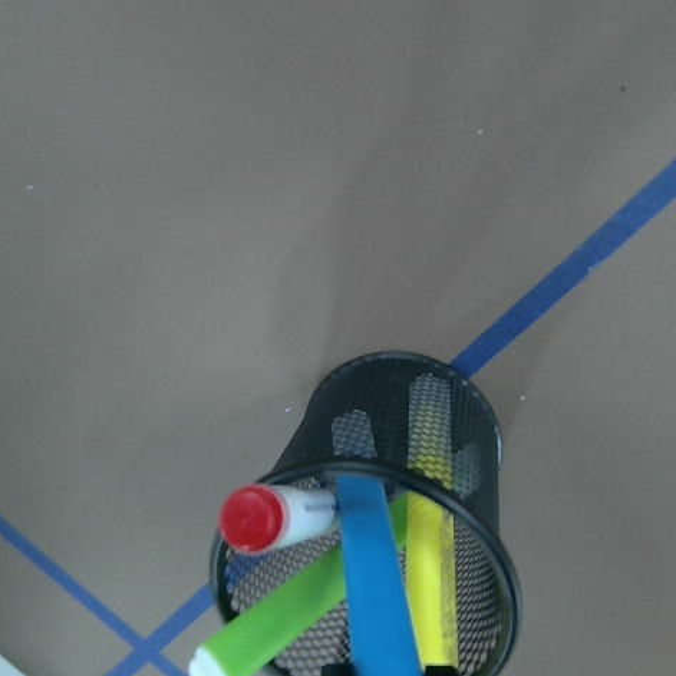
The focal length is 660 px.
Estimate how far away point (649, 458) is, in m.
0.255
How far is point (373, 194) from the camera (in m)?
0.246
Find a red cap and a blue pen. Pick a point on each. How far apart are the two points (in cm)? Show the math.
Red cap: at (274, 514), depth ≈ 16.3 cm
Blue pen: at (369, 576), depth ≈ 16.2 cm
Difference in the image plane ≈ 2.8 cm
Depth difference = 16.3 - 16.2 = 0.1 cm
Total distance = √(difference in the image plane² + depth difference²) = √(2.8² + 0.1²) = 2.8 cm
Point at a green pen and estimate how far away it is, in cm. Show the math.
Pixel: (283, 609)
Opposite edges: (257, 604), (289, 643)
Size in pixels = √((289 - 257)² + (643 - 604)²) = 50 px
True size ≈ 1.2 cm
Distance from the camera = focal length × true size / size in pixels = 660 × 1.2 / 50 = 15.8 cm
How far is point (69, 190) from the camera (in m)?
0.274
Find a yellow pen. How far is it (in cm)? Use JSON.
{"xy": [429, 576], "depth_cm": 19.1}
